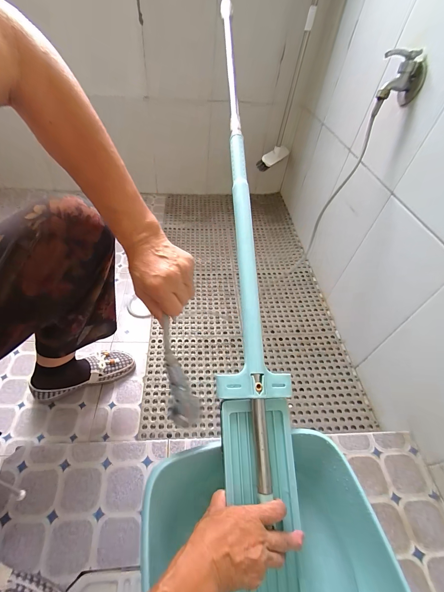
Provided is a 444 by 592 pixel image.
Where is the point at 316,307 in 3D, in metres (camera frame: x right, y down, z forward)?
(0.306, 0.048, 0.884)

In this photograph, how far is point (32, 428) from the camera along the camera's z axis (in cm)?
54.6

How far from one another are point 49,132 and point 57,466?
1.703ft

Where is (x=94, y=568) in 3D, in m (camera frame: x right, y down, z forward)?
(-0.197, 0.420, 0.342)

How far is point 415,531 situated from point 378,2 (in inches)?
48.16

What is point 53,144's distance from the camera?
0.940 ft

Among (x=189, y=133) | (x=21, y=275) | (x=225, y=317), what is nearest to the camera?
(x=21, y=275)

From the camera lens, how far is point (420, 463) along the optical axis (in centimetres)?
51.1

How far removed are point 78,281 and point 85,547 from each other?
42.2cm

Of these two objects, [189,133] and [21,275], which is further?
[189,133]

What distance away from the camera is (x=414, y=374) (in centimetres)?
65.0

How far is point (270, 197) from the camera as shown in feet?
4.520

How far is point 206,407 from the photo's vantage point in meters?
0.627

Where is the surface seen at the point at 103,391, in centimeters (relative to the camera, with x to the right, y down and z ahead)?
(-31.7, 25.5, 63.2)

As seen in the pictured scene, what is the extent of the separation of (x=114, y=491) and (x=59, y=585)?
12.8 centimetres

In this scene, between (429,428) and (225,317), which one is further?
(225,317)

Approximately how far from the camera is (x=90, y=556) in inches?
13.77

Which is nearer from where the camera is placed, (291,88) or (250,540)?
(250,540)

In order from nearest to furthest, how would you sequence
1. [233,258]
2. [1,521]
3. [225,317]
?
[1,521] → [225,317] → [233,258]

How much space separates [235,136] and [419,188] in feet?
1.528

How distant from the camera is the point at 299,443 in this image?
434 mm

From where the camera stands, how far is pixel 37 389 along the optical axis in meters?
0.534

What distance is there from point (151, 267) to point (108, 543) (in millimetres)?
445
